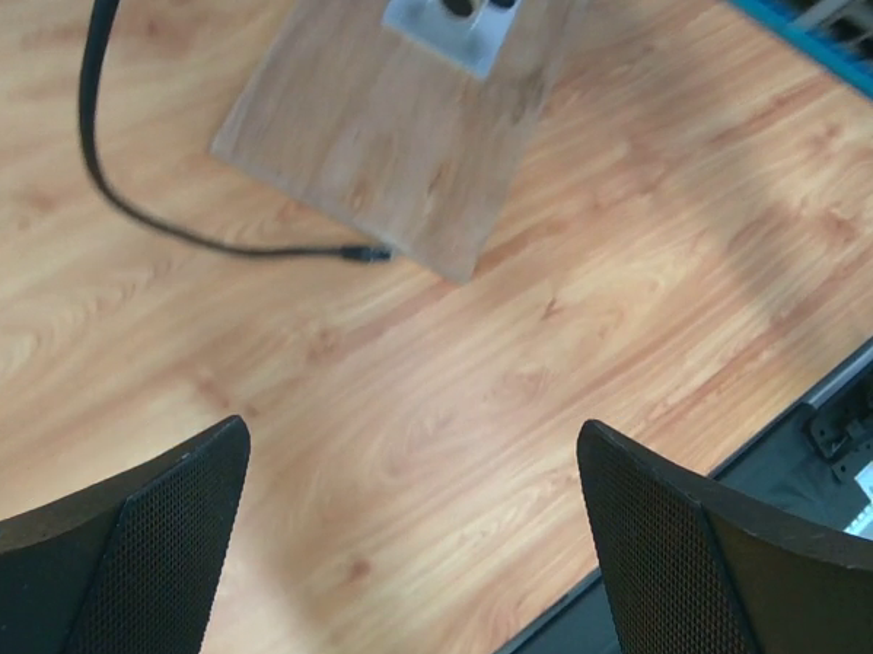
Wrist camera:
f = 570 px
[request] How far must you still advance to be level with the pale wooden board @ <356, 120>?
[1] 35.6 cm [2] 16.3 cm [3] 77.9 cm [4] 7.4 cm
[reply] 1
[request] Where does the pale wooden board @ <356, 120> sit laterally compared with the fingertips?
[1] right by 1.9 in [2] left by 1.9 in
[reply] 2
